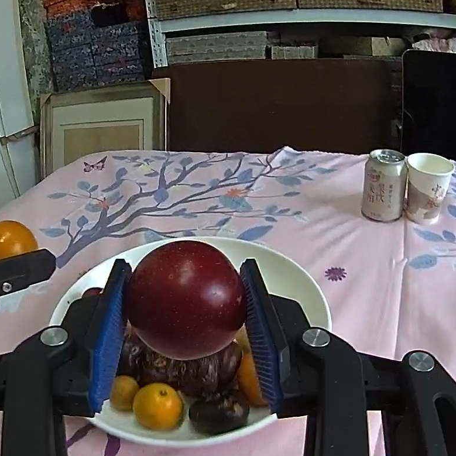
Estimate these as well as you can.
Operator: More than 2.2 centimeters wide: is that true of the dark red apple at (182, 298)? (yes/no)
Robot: Yes
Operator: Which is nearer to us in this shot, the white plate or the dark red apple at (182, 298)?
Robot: The dark red apple
